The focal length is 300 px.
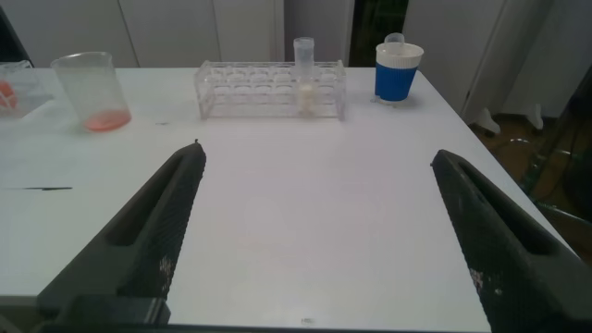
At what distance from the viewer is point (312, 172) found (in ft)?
1.285

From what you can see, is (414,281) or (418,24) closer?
(414,281)

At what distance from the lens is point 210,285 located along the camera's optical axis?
272 mm

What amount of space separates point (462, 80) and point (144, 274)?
1.778m

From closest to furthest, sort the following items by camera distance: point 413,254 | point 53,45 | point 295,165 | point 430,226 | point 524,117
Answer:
point 413,254
point 430,226
point 295,165
point 53,45
point 524,117

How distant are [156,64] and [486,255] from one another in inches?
62.62

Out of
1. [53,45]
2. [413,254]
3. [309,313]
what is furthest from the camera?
[53,45]

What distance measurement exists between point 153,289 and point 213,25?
1.431 metres

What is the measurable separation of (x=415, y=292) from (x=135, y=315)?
25.9 centimetres

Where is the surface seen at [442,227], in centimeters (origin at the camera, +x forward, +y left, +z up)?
(31.9, -15.9, -6.1)

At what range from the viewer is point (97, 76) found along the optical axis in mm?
432

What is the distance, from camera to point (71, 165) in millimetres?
410

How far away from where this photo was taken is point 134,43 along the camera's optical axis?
4.456 feet

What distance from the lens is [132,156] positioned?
0.424 metres

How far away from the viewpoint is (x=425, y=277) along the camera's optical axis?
10.84 inches

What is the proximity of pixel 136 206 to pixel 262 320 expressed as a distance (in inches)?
7.84

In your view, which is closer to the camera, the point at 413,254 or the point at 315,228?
the point at 413,254

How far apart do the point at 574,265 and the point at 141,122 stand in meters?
0.545

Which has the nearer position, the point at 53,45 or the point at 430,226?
the point at 430,226

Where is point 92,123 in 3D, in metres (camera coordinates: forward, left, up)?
(0.468, 0.315, 0.073)

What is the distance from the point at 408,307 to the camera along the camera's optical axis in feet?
0.835

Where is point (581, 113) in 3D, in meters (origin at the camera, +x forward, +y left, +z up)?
(0.892, -0.862, 0.170)

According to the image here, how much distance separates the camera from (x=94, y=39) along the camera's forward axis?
130.2 cm
